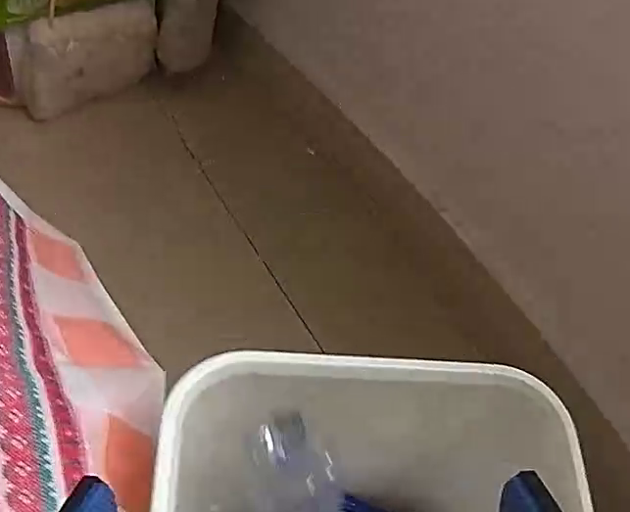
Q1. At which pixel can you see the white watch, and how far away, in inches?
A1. This photo doesn't show any white watch.

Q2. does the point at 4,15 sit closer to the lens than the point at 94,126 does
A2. Yes.

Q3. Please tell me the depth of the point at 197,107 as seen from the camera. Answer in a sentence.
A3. The depth of the point at 197,107 is 34.6 inches.

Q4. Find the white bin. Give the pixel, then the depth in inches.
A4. 557,427, 12.2 inches

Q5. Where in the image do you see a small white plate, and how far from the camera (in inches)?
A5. I can't find the small white plate in this picture.

